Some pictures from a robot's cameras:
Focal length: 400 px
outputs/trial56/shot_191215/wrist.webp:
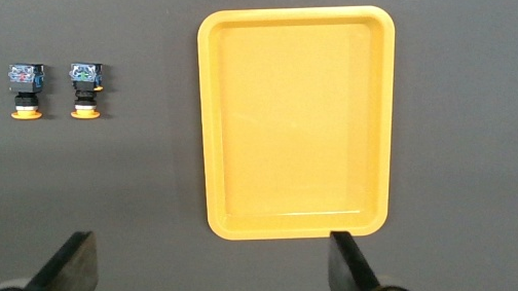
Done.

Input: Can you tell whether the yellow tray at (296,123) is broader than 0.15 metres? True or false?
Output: true
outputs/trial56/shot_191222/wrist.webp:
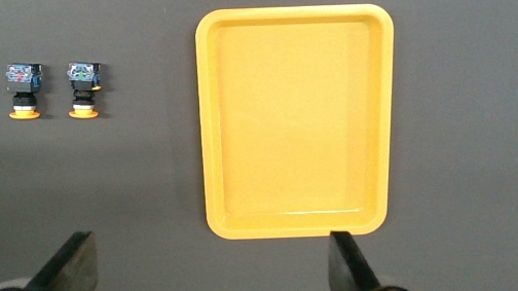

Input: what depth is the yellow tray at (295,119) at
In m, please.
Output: 0.584
